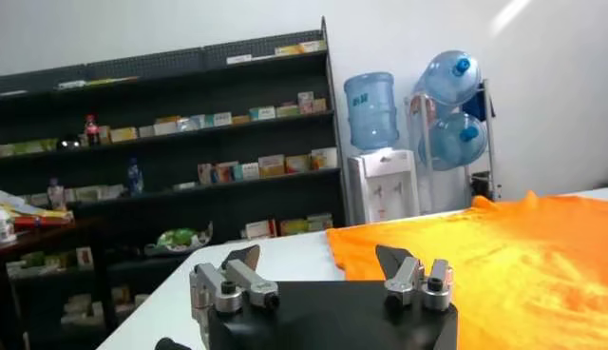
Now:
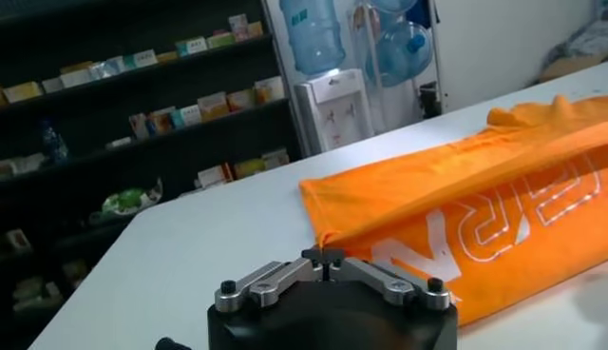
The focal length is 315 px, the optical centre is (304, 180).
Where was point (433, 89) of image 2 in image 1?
[486, 179]
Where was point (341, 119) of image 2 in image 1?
[388, 195]
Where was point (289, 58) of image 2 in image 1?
[346, 133]
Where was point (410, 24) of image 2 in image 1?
[465, 115]
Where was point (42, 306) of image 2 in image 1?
[84, 323]
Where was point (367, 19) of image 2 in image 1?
[423, 107]
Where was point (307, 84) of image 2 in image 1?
[359, 158]
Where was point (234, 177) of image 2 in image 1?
[278, 233]
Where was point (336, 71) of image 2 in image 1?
[389, 150]
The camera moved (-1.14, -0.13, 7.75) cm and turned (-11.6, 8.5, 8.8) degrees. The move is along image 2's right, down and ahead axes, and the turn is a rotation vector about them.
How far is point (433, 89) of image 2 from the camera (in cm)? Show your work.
In image 1: (486, 179)
Lens distortion: small
With the camera's turn undone = (486, 179) rotated by (11.6, -8.5, -8.8) degrees = (426, 93)
Shift in x = 426 - 433 = -7 px, too small to triangulate
Estimated depth ≈ 181.3 cm
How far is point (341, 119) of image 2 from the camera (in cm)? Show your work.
In image 1: (388, 195)
Lens distortion: small
With the camera's turn undone = (388, 195) rotated by (11.6, -8.5, -8.8) degrees = (337, 122)
Shift in x = 337 - 341 = -4 px, too small to triangulate
Estimated depth ≈ 156.2 cm
